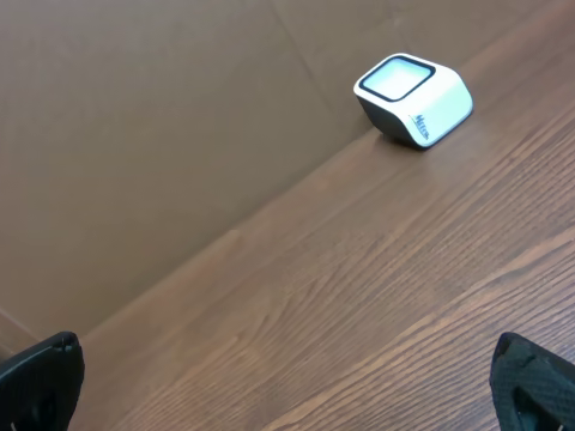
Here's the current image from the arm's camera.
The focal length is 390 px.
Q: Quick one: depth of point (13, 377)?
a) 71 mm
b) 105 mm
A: a
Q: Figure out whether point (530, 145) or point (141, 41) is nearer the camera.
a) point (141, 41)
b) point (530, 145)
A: b
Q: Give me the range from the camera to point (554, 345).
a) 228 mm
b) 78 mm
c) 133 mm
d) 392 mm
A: a
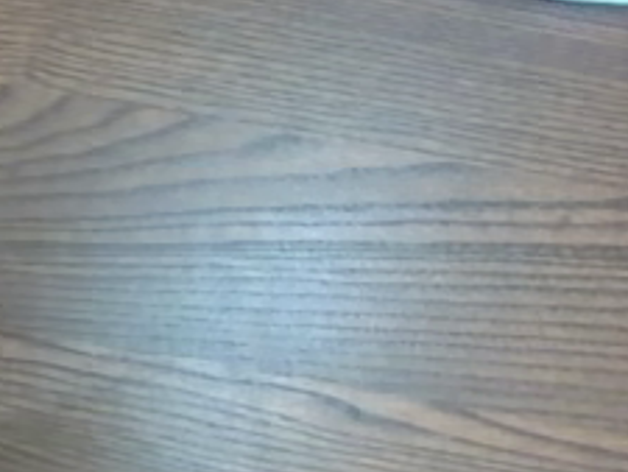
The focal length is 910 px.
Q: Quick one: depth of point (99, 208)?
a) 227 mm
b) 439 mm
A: b
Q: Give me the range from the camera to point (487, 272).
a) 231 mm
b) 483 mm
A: b
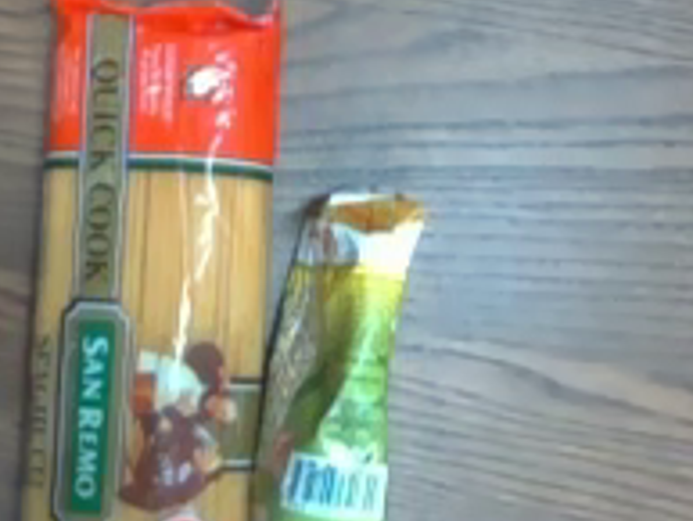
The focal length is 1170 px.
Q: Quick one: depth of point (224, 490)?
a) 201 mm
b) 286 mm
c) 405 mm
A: c
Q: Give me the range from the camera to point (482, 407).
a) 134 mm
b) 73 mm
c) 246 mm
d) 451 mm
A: d
